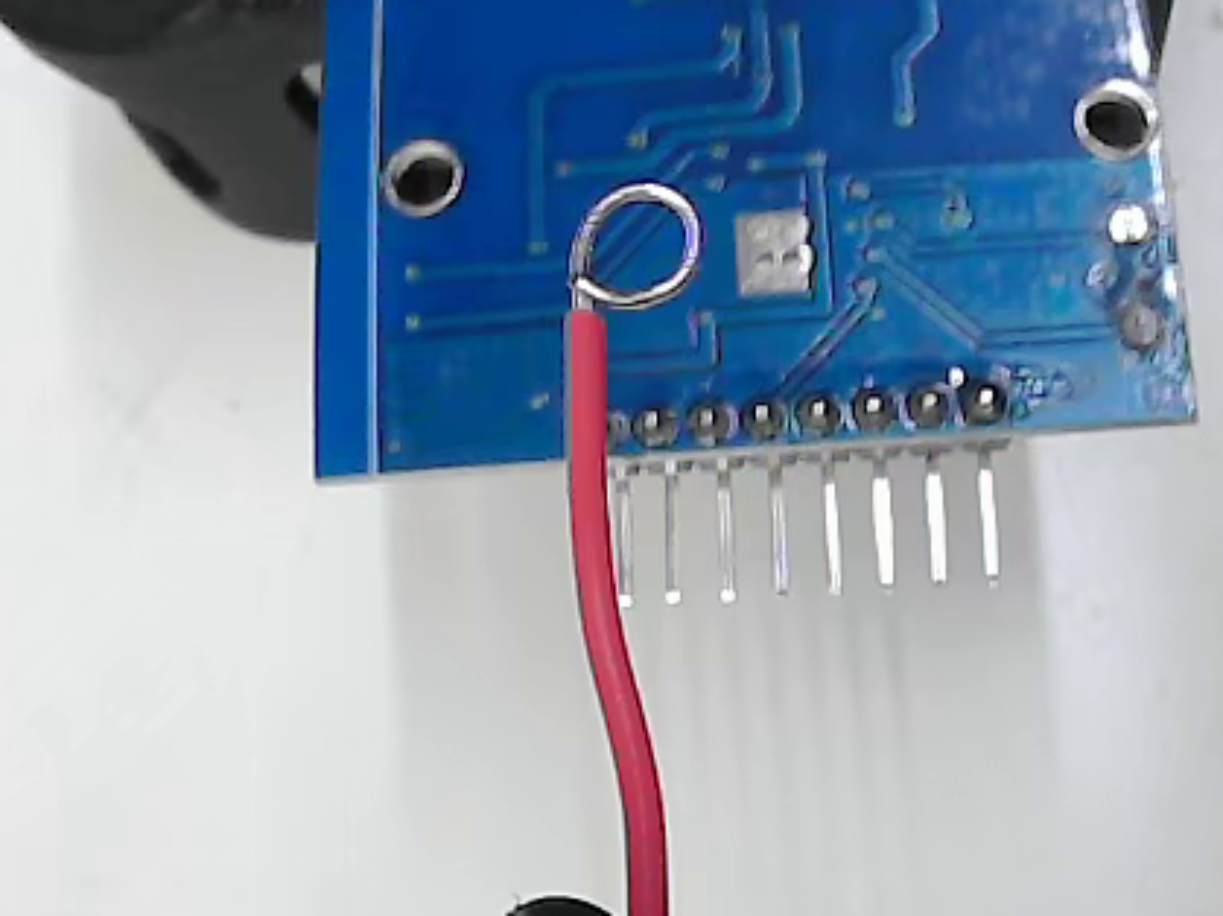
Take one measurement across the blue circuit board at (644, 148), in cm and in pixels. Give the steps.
Real size ≈ 8.6 cm
Endpoints: (325, 148), (1157, 148)
Size in pixels = 1157 − 325 = 832 px
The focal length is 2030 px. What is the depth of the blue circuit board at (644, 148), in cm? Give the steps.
Distance = focal length × real size ÷ size in pixels = 2030 × 8.6 ÷ 832 = 21.0 cm
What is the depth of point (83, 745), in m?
0.278
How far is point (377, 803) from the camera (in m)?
0.272
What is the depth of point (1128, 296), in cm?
19.3
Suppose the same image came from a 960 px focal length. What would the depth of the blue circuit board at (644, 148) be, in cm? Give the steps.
Distance = focal length × real size ÷ size in pixels = 960 × 8.6 ÷ 832 = 9.9 cm
